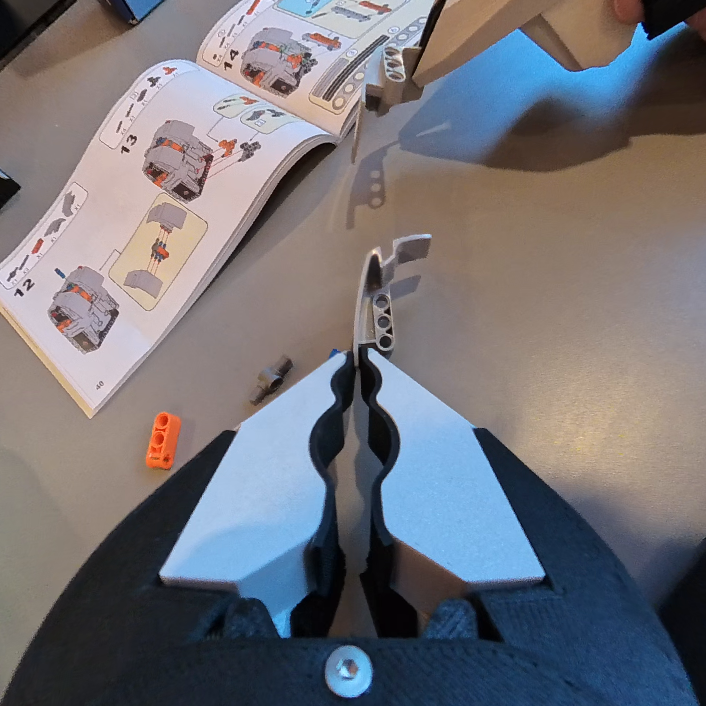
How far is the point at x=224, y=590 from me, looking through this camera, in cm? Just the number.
6.1

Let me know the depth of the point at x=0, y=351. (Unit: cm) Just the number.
22.0

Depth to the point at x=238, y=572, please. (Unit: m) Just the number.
0.063

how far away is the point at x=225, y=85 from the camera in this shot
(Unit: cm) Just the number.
23.8

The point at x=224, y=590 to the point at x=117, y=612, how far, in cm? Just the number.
1.5

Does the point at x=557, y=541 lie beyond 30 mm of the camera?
yes

